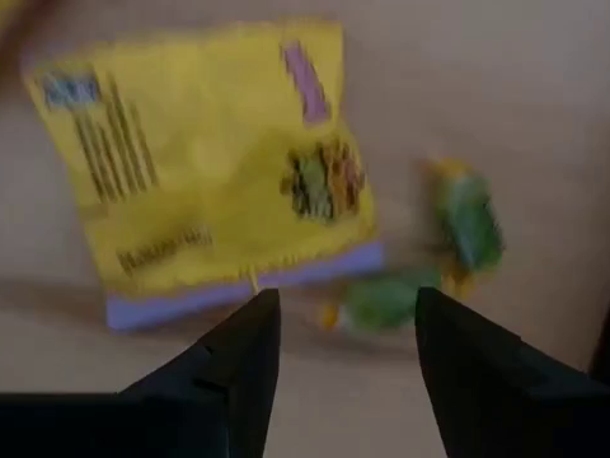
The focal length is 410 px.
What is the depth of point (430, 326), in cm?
9.2
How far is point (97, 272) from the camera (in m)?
0.114
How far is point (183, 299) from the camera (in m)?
0.115
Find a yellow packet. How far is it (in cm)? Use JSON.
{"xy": [206, 145], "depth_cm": 10.6}
